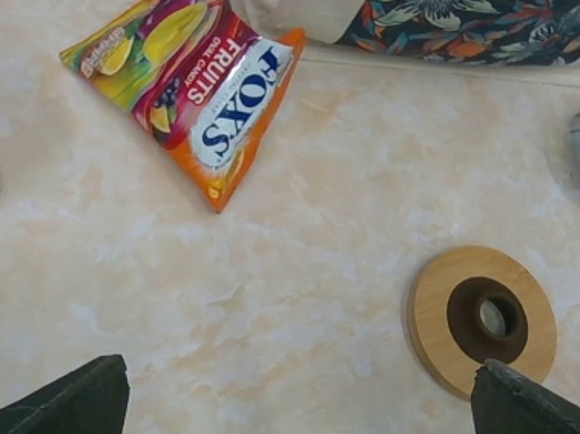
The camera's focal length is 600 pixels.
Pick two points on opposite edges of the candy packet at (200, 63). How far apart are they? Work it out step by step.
Actual size ≈ 12.6 cm
Endpoints: (138, 3), (265, 126)
Size in pixels = √((265 − 138)² + (126 − 3)²) = 177 px
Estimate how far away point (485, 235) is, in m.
0.480
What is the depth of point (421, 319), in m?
0.426
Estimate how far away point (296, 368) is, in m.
0.402
